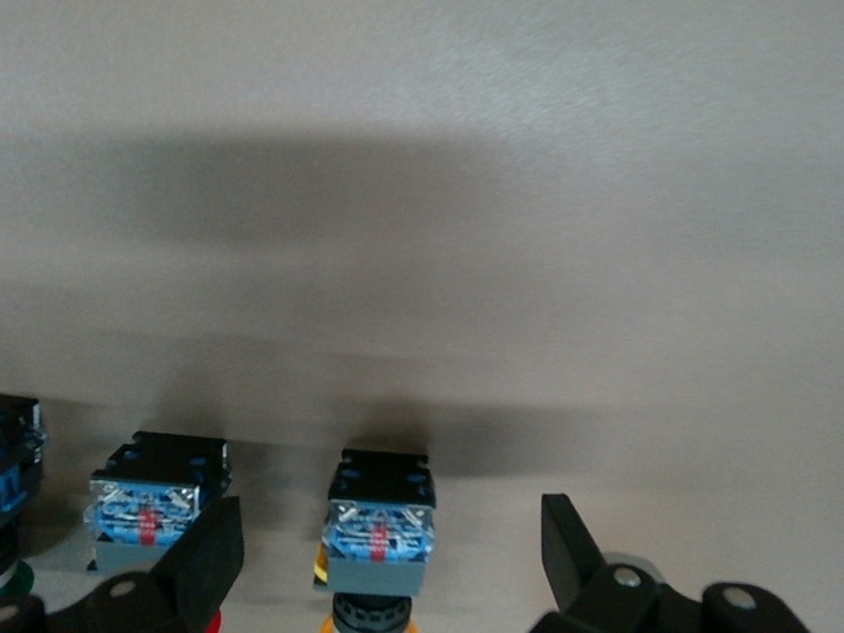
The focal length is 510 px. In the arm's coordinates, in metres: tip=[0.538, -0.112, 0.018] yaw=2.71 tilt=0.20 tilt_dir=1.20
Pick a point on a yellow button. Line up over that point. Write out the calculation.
Yellow button: pixel (380, 534)
Going straight down, the gripper lands at: (392, 495)
Gap right in the picture ≈ -0.004 m
Gap up in the picture ≈ -0.011 m
Picture right, in the arm's axes = (cos(yaw), sin(yaw)) = (cos(2.71), sin(2.71)) = (-0.908, 0.418)
Picture up, in the arm's axes = (-sin(yaw), cos(yaw)) = (-0.418, -0.908)
Move = gap right × picture right + gap up × picture up = -0.004 × (-0.908, 0.418) + (-0.011) × (-0.418, -0.908) = (0.008, 0.008) m
New position = tip + move = (0.538, -0.112) + (0.008, 0.008) = (0.546, -0.104) m
Distance to move = √(0.008² + 0.008²) = 0.011 m
Lined up already (within 0.02 m)? 0.011 < 0.02, so yes
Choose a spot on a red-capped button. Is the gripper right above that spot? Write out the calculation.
Red-capped button: pixel (149, 507)
Going straight down, the gripper lands at: (392, 495)
Gap right in the picture ≈ -0.080 m
Gap up in the picture ≈ -0.001 m
Picture right, in the arm's axes = (cos(yaw), sin(yaw)) = (cos(2.71), sin(2.71)) = (-0.908, 0.418)
Picture up, in the arm's axes = (-sin(yaw), cos(yaw)) = (-0.418, -0.908)
Move = gap right × picture right + gap up × picture up = -0.080 × (-0.908, 0.418) + (-0.001) × (-0.418, -0.908) = (0.073, -0.033) m
New position = tip + move = (0.538, -0.112) + (0.073, -0.033) = (0.611, -0.145) m
Distance to move = √(0.073² + (-0.033)²) = 0.080 m
Lined up (within 0.02 m)? 0.080 ≥ 0.02, so no
